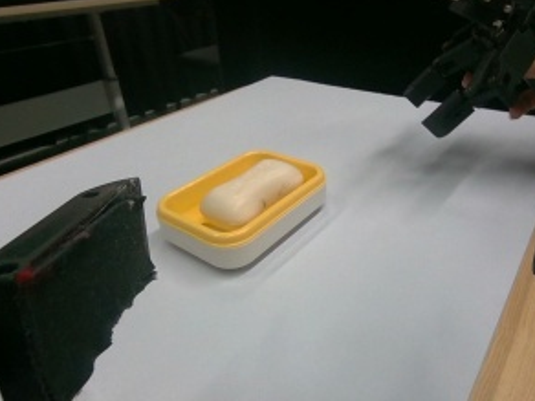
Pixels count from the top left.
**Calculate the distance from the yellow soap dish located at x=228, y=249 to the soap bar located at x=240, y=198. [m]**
0.048

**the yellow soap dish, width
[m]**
0.135

